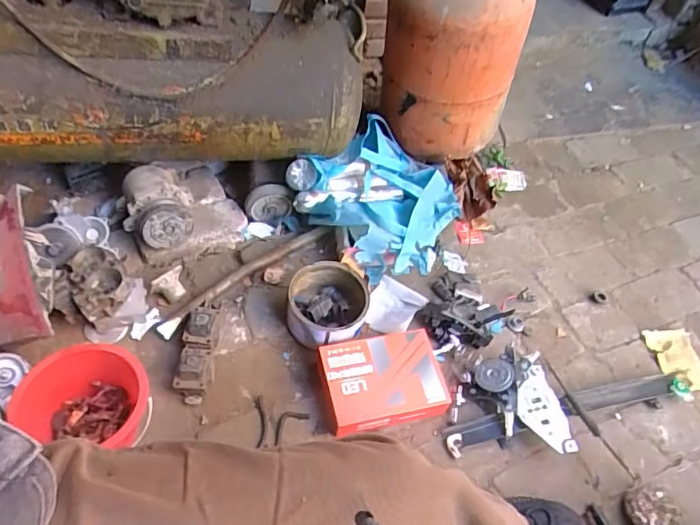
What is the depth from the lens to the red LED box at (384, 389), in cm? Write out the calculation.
Edge pixels: (324, 396), (442, 371)
Actual size across the line of sight ≈ 21.6 cm
Size in the image = √((442 - 324)² + (396 - 371)²) = 121 px
Focal length ≈ 520 px
Distance = focal length × actual size / size in the image = 520 × 21.6 / 121 = 92.8 cm
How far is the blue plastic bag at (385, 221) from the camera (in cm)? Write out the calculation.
Edge pixels: (307, 154), (428, 274)
Actual size across the line of sight ≈ 38.4 cm
Size in the image = √((428 - 307)² + (274 - 154)²) = 170 px
Distance = focal length × actual size / size in the image = 520 × 38.4 / 170 = 117.5 cm
